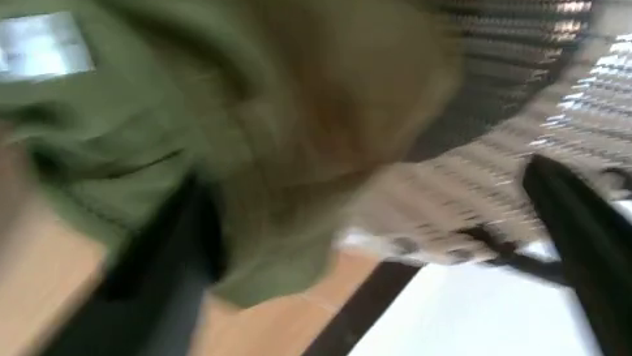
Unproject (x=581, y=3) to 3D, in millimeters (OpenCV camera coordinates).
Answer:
(271, -178, 409)

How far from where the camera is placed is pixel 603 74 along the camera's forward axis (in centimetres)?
39.3

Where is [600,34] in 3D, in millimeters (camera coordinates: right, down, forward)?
(285, -144, 401)

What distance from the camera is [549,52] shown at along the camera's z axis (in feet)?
1.420

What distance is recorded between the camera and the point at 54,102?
0.135 metres

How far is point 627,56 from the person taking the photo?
1.255 ft

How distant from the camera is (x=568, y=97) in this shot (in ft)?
1.337

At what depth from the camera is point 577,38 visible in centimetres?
41.6

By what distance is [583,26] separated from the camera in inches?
16.20

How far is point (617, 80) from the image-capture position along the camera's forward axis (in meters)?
0.383

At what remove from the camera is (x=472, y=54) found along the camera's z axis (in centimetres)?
49.6
